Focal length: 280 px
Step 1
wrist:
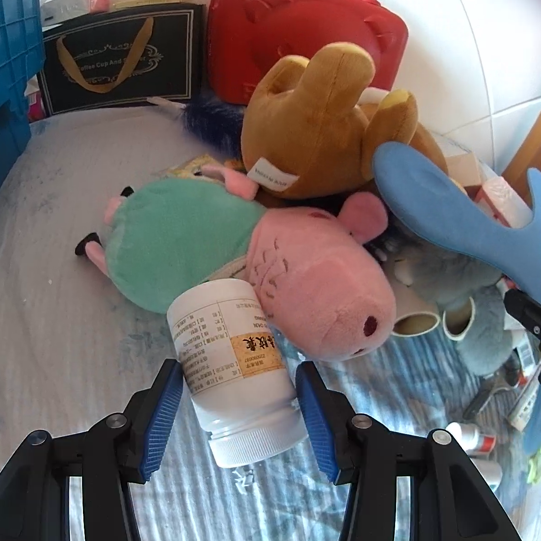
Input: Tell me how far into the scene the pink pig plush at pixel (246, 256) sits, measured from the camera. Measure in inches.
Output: 5.7
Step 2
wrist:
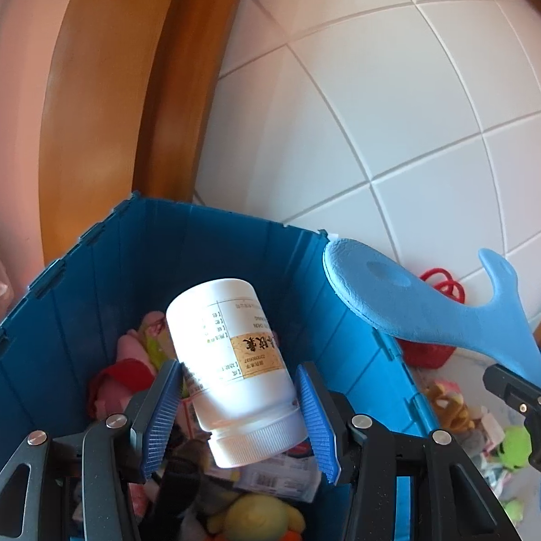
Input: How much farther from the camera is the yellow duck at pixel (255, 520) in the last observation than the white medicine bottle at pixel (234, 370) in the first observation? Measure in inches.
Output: 4.7
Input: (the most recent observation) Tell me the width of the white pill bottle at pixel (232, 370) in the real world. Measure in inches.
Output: 1.5
